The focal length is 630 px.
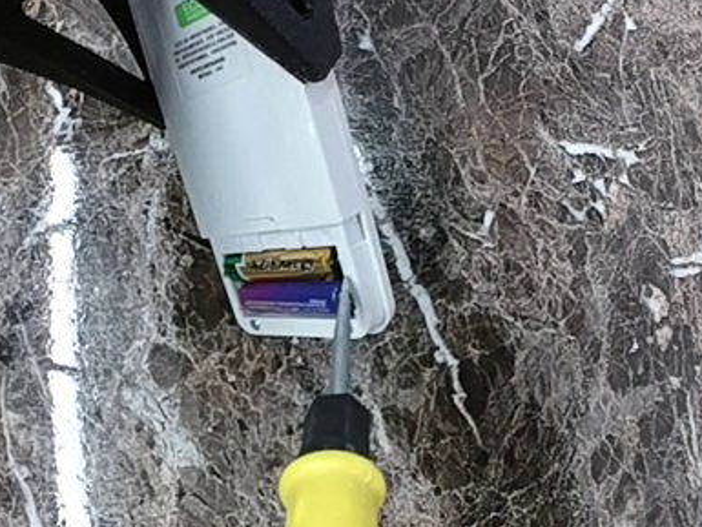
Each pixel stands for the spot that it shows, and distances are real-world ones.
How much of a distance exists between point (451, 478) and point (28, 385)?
16.5cm

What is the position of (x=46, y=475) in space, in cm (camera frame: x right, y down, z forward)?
(-11.5, 8.0, 20.8)

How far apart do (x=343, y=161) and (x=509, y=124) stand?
128 millimetres

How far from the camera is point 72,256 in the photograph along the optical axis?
9.03 inches

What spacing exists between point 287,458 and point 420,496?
51mm

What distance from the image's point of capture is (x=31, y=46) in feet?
0.49

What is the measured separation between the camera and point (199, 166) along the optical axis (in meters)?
0.17

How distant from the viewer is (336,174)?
0.16 metres

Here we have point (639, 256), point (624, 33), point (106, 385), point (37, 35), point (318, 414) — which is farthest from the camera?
point (624, 33)

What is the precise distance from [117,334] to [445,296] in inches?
4.97

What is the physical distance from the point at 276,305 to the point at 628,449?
156 millimetres

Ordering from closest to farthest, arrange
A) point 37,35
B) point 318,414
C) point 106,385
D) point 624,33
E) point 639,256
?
point 318,414 < point 37,35 < point 106,385 < point 639,256 < point 624,33

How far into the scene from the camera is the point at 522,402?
231 millimetres

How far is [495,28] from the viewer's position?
27.3 cm

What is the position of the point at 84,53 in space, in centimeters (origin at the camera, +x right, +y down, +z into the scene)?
(-7.5, -6.0, 16.0)

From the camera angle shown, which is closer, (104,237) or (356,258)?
(356,258)

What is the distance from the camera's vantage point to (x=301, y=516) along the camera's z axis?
3.72 inches

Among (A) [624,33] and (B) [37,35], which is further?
(A) [624,33]

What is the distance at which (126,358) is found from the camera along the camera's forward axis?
8.73 inches

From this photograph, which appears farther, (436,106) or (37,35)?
(436,106)

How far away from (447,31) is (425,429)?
0.569ft

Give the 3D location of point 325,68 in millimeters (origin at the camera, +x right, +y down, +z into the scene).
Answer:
(-6, -47, 145)

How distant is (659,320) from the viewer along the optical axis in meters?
0.24
